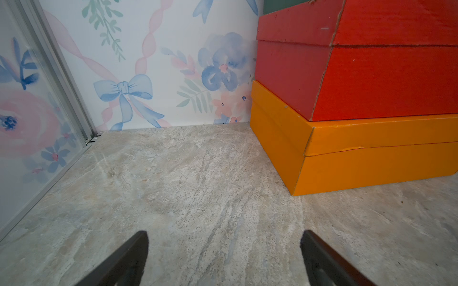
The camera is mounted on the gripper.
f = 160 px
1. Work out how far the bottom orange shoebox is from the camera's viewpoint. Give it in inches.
8.6 inches
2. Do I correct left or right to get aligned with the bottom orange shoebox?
right
